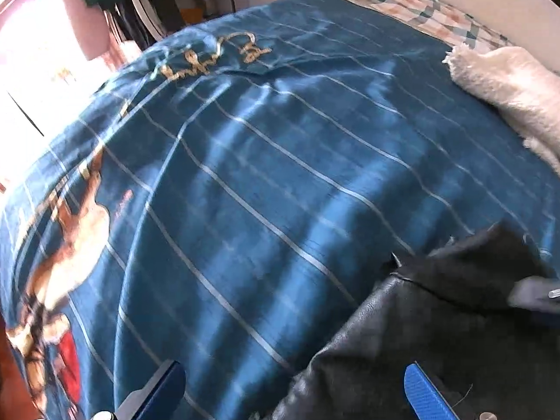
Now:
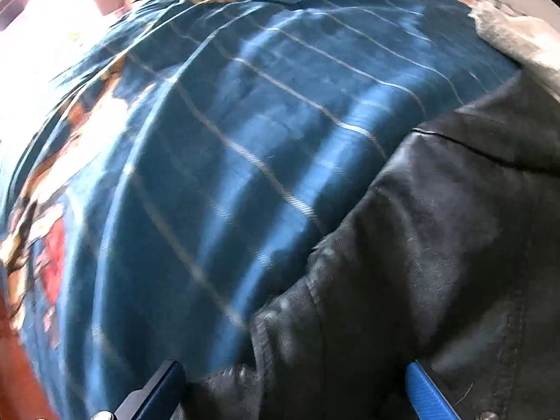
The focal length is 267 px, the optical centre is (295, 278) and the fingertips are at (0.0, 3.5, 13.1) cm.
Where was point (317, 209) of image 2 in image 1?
[279, 347]
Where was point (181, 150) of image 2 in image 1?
[161, 283]
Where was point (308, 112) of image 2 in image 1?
[269, 241]
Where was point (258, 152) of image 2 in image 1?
[226, 293]
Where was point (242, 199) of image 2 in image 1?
[217, 337]
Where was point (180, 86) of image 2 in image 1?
[153, 211]
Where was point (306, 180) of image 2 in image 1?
[270, 318]
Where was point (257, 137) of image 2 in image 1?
[224, 274]
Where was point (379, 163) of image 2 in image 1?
[337, 298]
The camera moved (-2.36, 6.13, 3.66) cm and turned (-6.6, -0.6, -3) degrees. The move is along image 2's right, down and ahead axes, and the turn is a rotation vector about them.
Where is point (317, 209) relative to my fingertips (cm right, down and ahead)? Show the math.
Match in image 1: (279, 347)
Lens distortion: small
Without the rotation = (279, 347) rotated by (6.6, 0.6, 3) degrees = (279, 314)
Parallax in y = 314 - 209 = 105 px
Pixels from centre = 314 - 278 = 36 px
Depth = (focal length * move down - pixels from centre * move ahead) / parallax = (267 * 6.13 - 36 * 3.66) / 105 = (1636.71 - 131.76) / 105 = 1504.95 / 105 = 14.3 cm
Right of the camera = (x - centre x) * depth / focal length = (317 - 295) * 14.3 / 267 = 1.2 cm
Down from the camera = (y - centre y) * depth / focal length = (209 - 278) * 14.3 / 267 = -3.7 cm
Offset = (right, down, depth) - fingertips = (1.2, -3.7, 14.3) - (0.0, 3.5, 13.1) = (1.2, -7.2, 1.2) cm
Between the fingers? no
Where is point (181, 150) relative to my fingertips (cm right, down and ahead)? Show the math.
Match in image 1: (161, 283)
Lens distortion: too large to triangulate
Depth ~ 14.0 cm
Right of the camera ~ -7.0 cm
Down from the camera ~ -7.9 cm
Offset = (right, down, depth) - fingertips = (-7.0, -7.9, 14.0) - (0.0, 3.5, 13.1) = (-7.0, -11.4, 0.9) cm
Between the fingers? no
